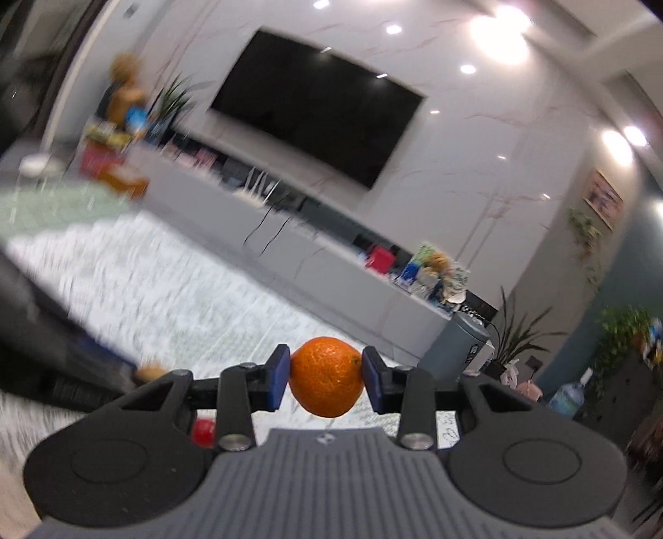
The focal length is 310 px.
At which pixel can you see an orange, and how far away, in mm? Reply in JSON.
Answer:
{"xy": [326, 375], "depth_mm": 139}

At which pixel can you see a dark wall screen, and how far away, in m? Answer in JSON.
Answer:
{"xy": [315, 104], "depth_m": 1.681}

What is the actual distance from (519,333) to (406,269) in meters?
0.93

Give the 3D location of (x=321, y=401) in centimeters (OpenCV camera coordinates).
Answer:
(-0.2, 5.8, 14.0)

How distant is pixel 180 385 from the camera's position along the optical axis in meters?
0.08

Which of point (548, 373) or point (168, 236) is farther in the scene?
point (548, 373)

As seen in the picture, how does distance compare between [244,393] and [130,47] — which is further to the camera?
[130,47]

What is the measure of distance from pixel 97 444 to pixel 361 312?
69.55 inches

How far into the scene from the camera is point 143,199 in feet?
5.68

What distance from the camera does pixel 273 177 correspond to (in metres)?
1.91

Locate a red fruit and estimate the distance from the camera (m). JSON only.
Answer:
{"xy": [204, 431], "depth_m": 0.219}

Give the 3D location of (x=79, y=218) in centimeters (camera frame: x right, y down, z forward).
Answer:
(-44.1, -10.8, 41.6)

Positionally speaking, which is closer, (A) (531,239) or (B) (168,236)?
(B) (168,236)

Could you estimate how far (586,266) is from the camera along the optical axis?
5.762ft

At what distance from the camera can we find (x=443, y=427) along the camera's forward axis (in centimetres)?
45.8

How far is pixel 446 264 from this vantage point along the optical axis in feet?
6.13

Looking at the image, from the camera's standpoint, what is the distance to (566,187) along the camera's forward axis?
166.7 centimetres

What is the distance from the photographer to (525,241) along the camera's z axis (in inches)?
71.13

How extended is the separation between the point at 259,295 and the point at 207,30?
2349mm

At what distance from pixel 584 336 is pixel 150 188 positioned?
3449mm
